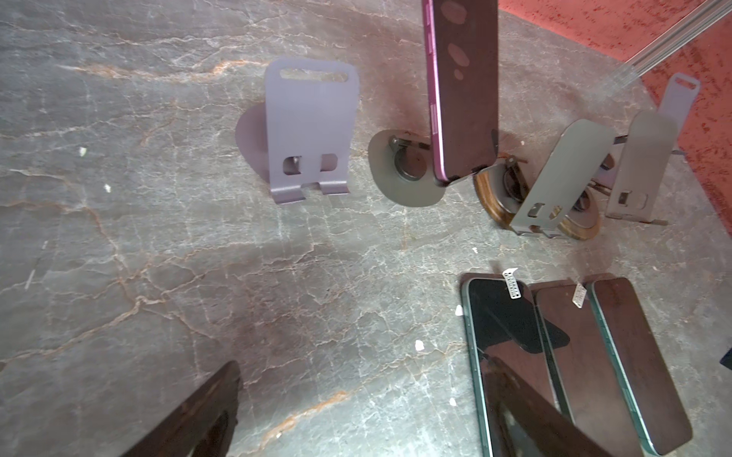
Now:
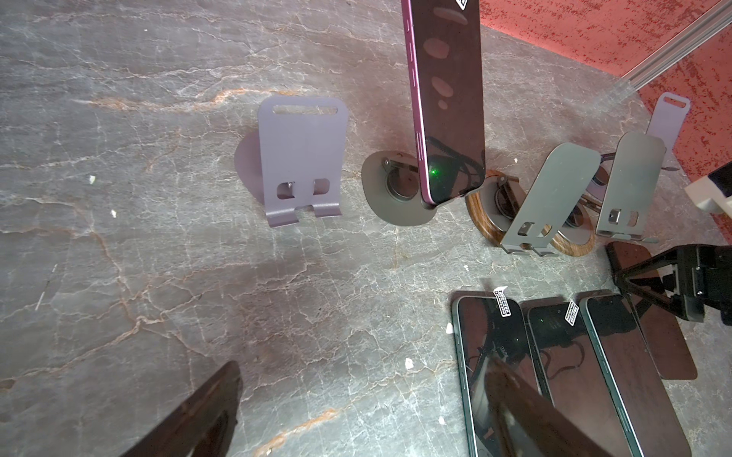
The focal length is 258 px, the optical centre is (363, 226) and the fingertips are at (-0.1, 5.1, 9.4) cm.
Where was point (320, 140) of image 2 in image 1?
[329, 111]
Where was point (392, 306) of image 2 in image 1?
[401, 288]
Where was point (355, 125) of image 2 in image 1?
[361, 102]
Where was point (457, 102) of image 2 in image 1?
[473, 73]
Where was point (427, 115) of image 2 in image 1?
[443, 85]
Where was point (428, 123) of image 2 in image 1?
[443, 94]
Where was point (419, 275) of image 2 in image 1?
[428, 257]
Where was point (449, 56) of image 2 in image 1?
[466, 22]
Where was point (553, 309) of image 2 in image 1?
[561, 291]
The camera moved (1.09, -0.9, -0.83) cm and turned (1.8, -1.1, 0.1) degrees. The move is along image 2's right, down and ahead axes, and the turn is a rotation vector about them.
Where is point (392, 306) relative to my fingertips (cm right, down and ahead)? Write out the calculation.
Match in image 1: (401, 288)
Lens distortion: small
With the camera's turn undone = (401, 288) rotated by (-1.8, 1.1, -0.1) degrees = (407, 297)
Disparity in x = 407 - 392 = 15 px
Pixels from centre = 407 - 363 = 44 px
Depth = (focal length * move right - pixels from centre * move ahead) / disparity = (258 * 1.09 - 44 * (-0.83)) / 15 = (281.22 - (-36.52)) / 15 = 317.74 / 15 = 21.2 cm
Right of the camera: about 2.4 cm
Down from the camera: about 6.2 cm
Offset = (right, down, depth) - fingertips = (2.4, 6.2, 21.2) - (-0.1, 5.1, 9.4) = (2.5, 1.1, 11.8) cm
Between the fingers? no
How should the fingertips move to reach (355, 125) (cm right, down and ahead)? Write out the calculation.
Match in image 1: (361, 102)
Lens distortion: small, but non-square pixels can throw off triangulation
Depth: about 27.6 cm
Right of the camera: about -0.8 cm
Down from the camera: about -10.2 cm
Offset = (right, down, depth) - fingertips = (-0.8, -10.2, 27.6) - (-0.1, 5.1, 9.4) = (-0.7, -15.3, 18.2) cm
Between the fingers? no
